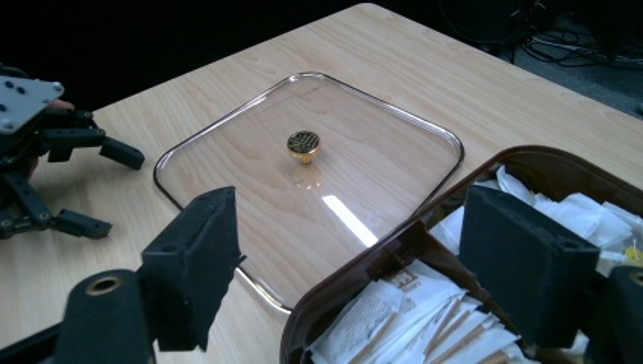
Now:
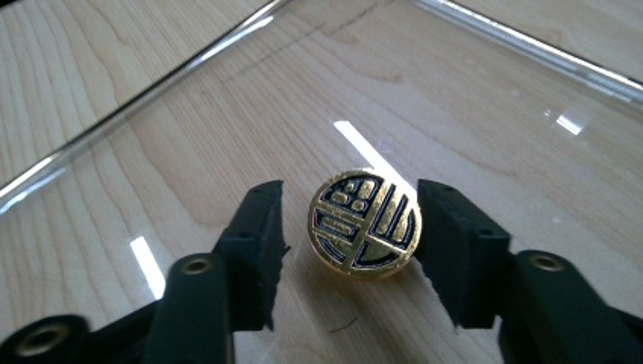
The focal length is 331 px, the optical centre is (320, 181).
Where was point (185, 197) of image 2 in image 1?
[242, 151]
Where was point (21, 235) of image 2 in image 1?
[179, 164]
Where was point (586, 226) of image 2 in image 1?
[382, 154]
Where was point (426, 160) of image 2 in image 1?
[332, 137]
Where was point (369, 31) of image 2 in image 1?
[316, 96]
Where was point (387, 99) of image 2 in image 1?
[320, 119]
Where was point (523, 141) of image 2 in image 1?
[368, 131]
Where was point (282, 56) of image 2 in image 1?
[280, 105]
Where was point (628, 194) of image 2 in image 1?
[398, 145]
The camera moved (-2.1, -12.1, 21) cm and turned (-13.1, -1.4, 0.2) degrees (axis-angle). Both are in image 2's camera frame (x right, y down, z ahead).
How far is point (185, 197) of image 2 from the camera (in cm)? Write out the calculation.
In image 1: (242, 151)
Lens distortion: small
Without the rotation = (242, 151) rotated by (13.1, 1.4, -0.2) degrees = (247, 72)
Disparity in y = 72 - 197 = -125 px
Pixels from centre = 72 - 181 = -109 px
Depth = (focal length * move down - pixels from centre * move ahead) / disparity = (331 * (-12.1) - (-109) * 21) / (-125) = (-4005.1 - (-2289)) / (-125) = -1716.1 / (-125) = 13.7 cm
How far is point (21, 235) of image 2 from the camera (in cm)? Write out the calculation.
In image 1: (179, 164)
Lens distortion: small
Without the rotation = (179, 164) rotated by (13.1, 1.4, -0.2) degrees = (183, 87)
Disparity in x = 183 - 21 = 162 px
Pixels from centre = 183 - 320 = -137 px
Depth = (focal length * move right - pixels from centre * move ahead) / disparity = (331 * (-2.1) - (-137) * 21) / 162 = (-695.1 - (-2877)) / 162 = 2181.9 / 162 = 13.5 cm
